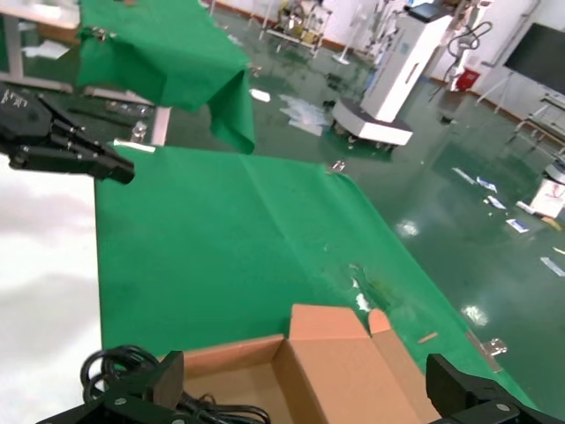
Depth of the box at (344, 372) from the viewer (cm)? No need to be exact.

roughly 43 centimeters

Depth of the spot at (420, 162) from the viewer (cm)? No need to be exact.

roughly 327 centimeters

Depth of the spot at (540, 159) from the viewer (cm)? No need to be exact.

roughly 482 centimeters

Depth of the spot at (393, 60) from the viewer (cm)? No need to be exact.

roughly 266 centimeters

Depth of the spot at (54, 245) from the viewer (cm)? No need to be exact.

roughly 45 centimeters

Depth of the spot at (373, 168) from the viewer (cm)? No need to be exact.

roughly 281 centimeters

